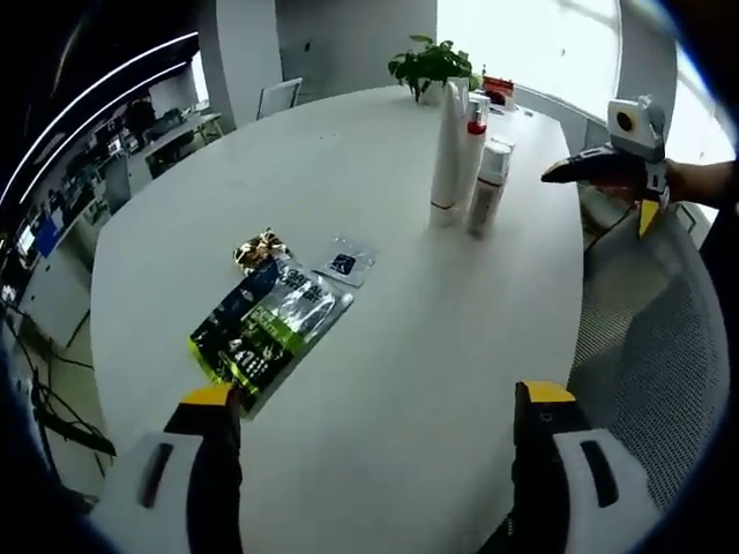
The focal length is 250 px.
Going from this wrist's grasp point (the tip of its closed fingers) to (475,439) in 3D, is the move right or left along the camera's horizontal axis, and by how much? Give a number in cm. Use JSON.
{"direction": "right", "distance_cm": 8.3}

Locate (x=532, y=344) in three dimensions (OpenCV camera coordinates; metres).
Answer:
(0.157, 0.068, 0.199)

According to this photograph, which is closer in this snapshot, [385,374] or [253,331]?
[385,374]

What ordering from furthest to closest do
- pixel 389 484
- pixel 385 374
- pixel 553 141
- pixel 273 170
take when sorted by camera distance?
1. pixel 553 141
2. pixel 273 170
3. pixel 385 374
4. pixel 389 484

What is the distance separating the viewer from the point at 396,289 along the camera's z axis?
249 mm

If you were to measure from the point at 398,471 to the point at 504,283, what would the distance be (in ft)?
0.714

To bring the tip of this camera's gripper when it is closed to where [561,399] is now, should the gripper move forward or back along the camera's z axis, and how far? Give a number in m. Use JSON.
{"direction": "back", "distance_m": 0.056}

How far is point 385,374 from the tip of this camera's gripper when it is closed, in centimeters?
7.7

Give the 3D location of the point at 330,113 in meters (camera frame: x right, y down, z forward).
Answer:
(-0.161, -0.594, 0.740)

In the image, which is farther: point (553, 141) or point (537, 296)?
point (553, 141)

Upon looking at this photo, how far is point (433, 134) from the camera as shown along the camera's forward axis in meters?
0.554

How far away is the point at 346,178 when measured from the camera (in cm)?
39.8

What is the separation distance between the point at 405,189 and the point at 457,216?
103mm

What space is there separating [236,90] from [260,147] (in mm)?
2302

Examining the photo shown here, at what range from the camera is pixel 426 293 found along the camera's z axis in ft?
0.800

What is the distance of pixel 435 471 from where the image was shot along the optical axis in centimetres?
13.8

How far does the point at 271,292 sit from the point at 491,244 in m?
0.270

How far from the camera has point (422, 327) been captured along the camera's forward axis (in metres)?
0.221

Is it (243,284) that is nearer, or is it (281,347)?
(281,347)

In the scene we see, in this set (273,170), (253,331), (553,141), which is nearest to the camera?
(253,331)

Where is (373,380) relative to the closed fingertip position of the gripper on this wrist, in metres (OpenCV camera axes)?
(0.002, 0.036, 0.067)

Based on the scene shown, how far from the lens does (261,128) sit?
2.327ft

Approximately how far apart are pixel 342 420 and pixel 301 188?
13.94 inches

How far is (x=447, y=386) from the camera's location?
7.25 inches

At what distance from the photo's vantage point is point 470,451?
146mm

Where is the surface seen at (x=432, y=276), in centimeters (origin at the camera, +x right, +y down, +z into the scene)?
(6.2, 0.0, 25.7)

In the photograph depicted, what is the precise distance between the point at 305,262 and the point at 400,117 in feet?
2.174
